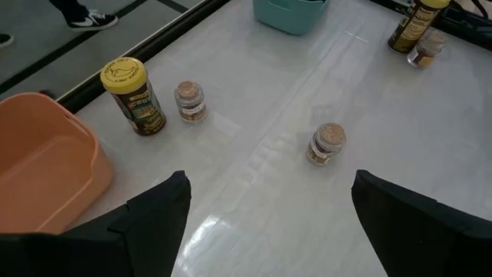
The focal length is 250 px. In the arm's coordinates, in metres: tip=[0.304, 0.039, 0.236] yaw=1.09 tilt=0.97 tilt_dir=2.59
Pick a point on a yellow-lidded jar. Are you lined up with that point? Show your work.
Yellow-lidded jar: at (134, 96)
Spot straight below the gripper: (239, 267)
Gap right in the image ≈ -0.135 m
Gap up in the image ≈ 0.166 m
Image right, in the arm's axes = (cos(yaw), sin(yaw)) = (cos(1.09), sin(1.09)) = (0.462, 0.887)
Image up, in the arm's axes = (-sin(yaw), cos(yaw)) = (-0.887, 0.462)
Move = gap right · image right + gap up · image up = -0.135 · (0.462, 0.887) + 0.166 · (-0.887, 0.462) = (-0.210, -0.043) m
New position = tip + move = (0.304, 0.039) + (-0.210, -0.043) = (0.094, -0.004) m
Distance to move = √((-0.210)² + (-0.043)²) = 0.214 m
Lined up (within 0.02 m)? 0.214 ≥ 0.02, so no
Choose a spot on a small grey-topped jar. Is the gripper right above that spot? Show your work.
Small grey-topped jar: at (327, 143)
Spot straight below the gripper: (239, 267)
Gap right in the image ≈ 0.104 m
Gap up in the image ≈ 0.131 m
Image right, in the arm's axes = (cos(yaw), sin(yaw)) = (cos(1.09), sin(1.09)) = (0.462, 0.887)
Image up, in the arm's axes = (-sin(yaw), cos(yaw)) = (-0.887, 0.462)
Move = gap right · image right + gap up · image up = 0.104 · (0.462, 0.887) + 0.131 · (-0.887, 0.462) = (-0.068, 0.153) m
New position = tip + move = (0.304, 0.039) + (-0.068, 0.153) = (0.236, 0.192) m
Distance to move = √((-0.068)² + 0.153²) = 0.167 m
Lined up (within 0.02 m)? 0.167 ≥ 0.02, so no
